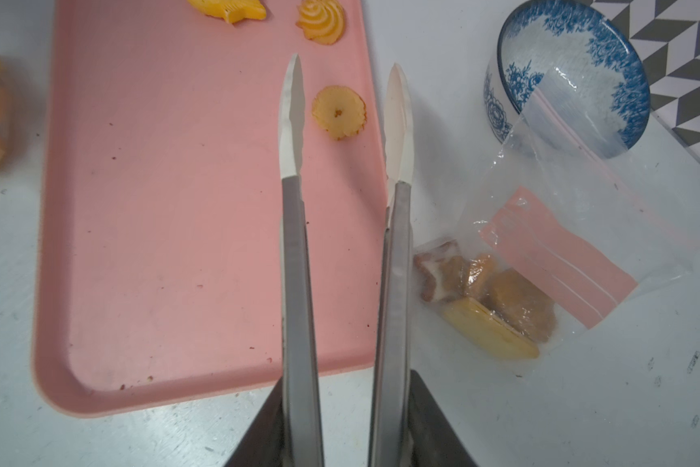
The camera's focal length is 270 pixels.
Would it be wrong to deny that the pink strip at pixel (x=552, y=266) is to the left of the piped swirl cookie at pixel (x=320, y=17), from the camera's perspective? -> no
If the camera image is displayed rotated a half-turn, which side, left or right, would the piped swirl cookie at pixel (x=320, y=17) be on relative to the pink strip at pixel (x=552, y=266)? -> right
Want the pink plastic tray at pixel (x=176, y=242) closer to the image centre? Push it from which side, right or left? -> left
Should a planner that only sees the left half of the picture be able to grasp the pink plastic tray at pixel (x=176, y=242)? -> yes
